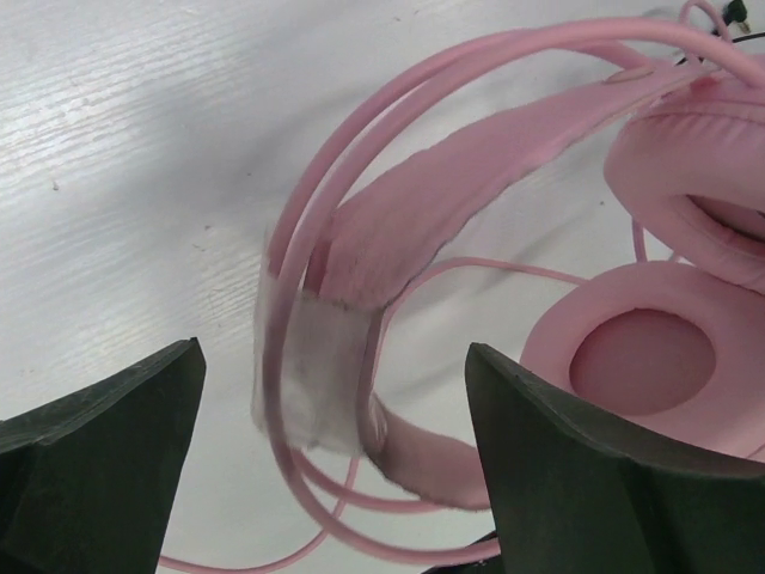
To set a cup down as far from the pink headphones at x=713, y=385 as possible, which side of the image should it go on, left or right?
left
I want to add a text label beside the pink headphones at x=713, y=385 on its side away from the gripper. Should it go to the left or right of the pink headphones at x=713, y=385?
right
